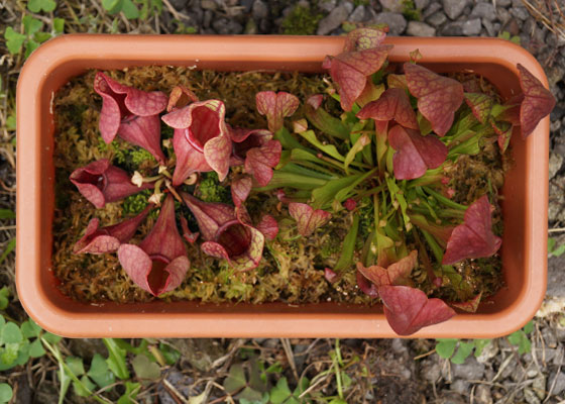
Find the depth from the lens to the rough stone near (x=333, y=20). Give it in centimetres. 70.3 centimetres
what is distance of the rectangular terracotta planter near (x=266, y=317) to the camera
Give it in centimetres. 59.0 centimetres
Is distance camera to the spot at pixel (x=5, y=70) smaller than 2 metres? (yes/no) Yes
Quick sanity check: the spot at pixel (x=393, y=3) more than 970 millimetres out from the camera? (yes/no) No
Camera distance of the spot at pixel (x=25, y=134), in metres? 0.581 metres
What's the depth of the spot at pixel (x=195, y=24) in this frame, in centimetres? 71.2 centimetres
